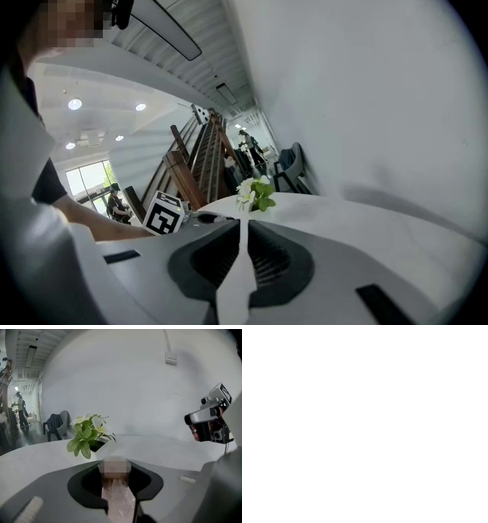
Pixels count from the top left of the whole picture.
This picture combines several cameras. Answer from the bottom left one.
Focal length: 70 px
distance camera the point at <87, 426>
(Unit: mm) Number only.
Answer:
134
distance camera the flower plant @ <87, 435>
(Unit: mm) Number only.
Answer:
132
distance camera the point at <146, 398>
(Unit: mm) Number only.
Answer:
456
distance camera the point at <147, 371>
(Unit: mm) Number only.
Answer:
397
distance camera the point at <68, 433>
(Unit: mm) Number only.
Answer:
936
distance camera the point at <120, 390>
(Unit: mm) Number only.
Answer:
501
